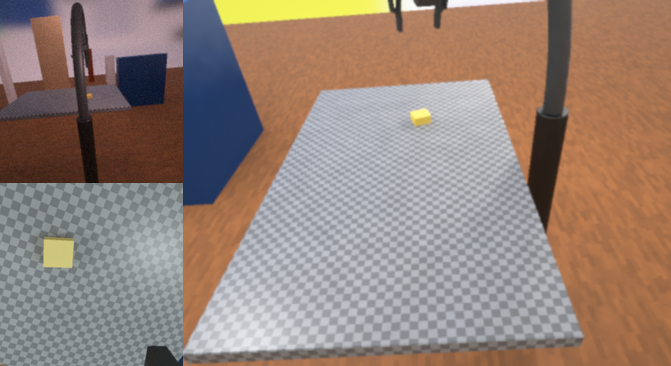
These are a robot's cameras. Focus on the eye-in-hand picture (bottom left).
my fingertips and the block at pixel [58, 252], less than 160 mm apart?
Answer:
no
